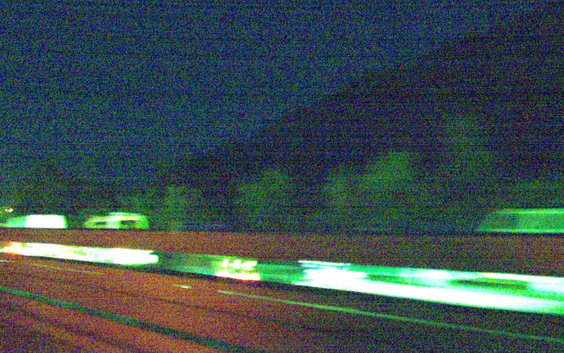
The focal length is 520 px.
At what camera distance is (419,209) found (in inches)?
1158

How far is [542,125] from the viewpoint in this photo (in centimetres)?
7571

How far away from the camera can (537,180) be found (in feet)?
86.0

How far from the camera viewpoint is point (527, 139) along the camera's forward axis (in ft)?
253

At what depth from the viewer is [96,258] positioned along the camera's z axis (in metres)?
6.62

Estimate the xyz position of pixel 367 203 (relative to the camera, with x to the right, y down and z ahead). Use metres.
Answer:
(5.51, 1.66, 32.91)

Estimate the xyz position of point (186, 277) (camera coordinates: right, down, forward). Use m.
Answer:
(-1.90, 1.99, 10.60)

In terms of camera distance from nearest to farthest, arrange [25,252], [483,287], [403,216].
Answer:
[483,287], [25,252], [403,216]

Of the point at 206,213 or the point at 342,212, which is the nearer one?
the point at 342,212

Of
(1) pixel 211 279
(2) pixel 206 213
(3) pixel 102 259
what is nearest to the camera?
(3) pixel 102 259

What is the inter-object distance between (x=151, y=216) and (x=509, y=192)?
3793 cm

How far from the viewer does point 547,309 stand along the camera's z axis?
182 cm

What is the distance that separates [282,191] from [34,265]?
689 inches

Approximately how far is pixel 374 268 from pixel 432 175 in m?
15.6

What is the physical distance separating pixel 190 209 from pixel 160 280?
43.0 m

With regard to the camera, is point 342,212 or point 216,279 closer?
point 216,279

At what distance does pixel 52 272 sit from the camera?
927 inches

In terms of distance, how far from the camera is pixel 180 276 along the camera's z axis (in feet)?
35.1

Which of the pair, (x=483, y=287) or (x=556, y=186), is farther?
(x=556, y=186)

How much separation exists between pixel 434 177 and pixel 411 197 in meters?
2.21

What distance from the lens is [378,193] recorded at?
33.6 meters

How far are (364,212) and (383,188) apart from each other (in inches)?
95.0

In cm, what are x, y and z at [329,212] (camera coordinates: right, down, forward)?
(336, 248, 3622)
